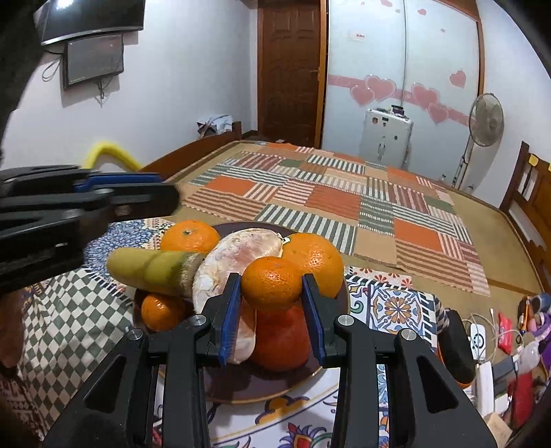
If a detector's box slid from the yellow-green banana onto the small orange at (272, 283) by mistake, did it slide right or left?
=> Right.
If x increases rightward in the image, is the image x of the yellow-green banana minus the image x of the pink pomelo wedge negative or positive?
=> Negative.
